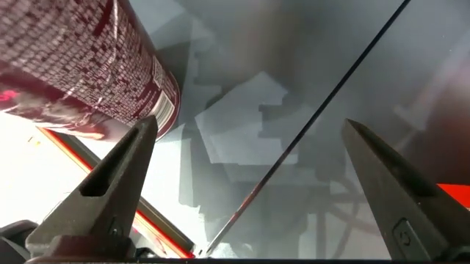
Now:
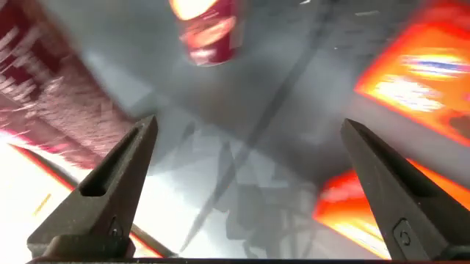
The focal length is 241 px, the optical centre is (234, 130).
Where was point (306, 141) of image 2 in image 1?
[391, 115]
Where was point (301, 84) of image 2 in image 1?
[394, 30]
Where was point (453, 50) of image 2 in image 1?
out of view
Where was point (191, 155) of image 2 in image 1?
[229, 115]
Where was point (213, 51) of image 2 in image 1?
out of view
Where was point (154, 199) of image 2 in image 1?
[174, 172]
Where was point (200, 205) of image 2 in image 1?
[238, 187]
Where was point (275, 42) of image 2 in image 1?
out of view
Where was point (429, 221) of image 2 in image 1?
on the gripper
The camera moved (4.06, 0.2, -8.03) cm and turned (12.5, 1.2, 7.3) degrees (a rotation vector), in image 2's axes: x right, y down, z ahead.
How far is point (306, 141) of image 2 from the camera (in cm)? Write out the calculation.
Match in image 1: (391, 115)
Lens distortion: small
With the camera's turn undone = (391, 115) rotated by (-12.5, -1.2, -7.3) degrees = (384, 148)
Disparity in x = 384 - 306 = 78 px
Pixels from centre = 384 - 234 = 150 px
Depth = (focal length * move right - pixels from centre * move ahead) / disparity = (241 * 4.06 - 150 * (-8.03)) / 78 = (978.46 - (-1204.5)) / 78 = 2182.96 / 78 = 28.0 cm
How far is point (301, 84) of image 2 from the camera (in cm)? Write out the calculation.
Match in image 1: (394, 30)
Lens distortion: small
With the camera's turn undone = (394, 30) rotated by (-12.5, -1.2, -7.3) degrees = (367, 71)
Disparity in x = 367 - 301 = 66 px
Pixels from centre = 367 - 234 = 133 px
Depth = (focal length * move right - pixels from centre * move ahead) / disparity = (241 * 4.06 - 133 * (-8.03)) / 66 = (978.46 - (-1067.99)) / 66 = 2046.45 / 66 = 31.0 cm
